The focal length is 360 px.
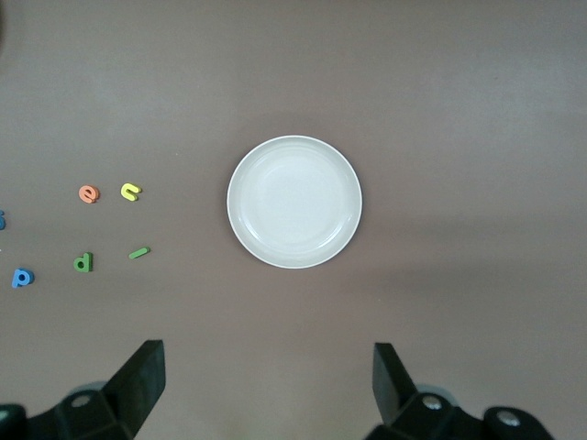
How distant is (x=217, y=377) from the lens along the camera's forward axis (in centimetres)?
60.7

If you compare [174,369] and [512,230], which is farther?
[174,369]

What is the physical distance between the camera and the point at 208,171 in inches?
21.18

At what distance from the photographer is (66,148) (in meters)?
0.53

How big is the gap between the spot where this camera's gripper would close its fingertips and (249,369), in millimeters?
485

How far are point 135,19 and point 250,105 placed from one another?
200 mm

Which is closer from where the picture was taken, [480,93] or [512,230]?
[480,93]

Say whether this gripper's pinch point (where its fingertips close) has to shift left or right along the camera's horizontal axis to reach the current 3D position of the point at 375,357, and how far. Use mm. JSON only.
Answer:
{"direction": "right", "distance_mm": 44}

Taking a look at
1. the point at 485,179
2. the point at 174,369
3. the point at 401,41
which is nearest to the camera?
the point at 401,41

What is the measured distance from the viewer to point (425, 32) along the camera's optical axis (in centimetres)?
49.8

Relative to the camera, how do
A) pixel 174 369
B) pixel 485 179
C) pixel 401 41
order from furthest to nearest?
pixel 174 369, pixel 485 179, pixel 401 41

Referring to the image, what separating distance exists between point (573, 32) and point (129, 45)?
630mm

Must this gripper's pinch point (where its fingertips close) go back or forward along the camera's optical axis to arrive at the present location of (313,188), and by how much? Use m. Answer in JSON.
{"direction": "forward", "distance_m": 0.374}

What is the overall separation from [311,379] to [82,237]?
0.44 m

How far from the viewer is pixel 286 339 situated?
1.940 ft

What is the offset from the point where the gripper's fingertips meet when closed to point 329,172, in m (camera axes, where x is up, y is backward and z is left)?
(0.132, -0.366, -0.061)

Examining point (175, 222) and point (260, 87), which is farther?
point (175, 222)

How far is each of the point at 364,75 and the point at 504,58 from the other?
0.664 feet

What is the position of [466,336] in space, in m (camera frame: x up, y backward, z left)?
(-0.193, -0.588, -0.284)

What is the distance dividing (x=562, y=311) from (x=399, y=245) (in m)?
0.30

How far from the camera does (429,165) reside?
1.752 feet

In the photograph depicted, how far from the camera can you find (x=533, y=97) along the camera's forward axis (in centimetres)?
51.4

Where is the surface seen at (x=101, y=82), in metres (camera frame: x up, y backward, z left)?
(0.204, -0.513, 0.284)

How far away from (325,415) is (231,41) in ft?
2.05

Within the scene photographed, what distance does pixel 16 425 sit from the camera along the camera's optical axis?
97mm

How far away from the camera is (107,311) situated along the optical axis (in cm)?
58.4

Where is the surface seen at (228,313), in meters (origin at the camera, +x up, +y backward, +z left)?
(-0.151, -0.583, 0.110)
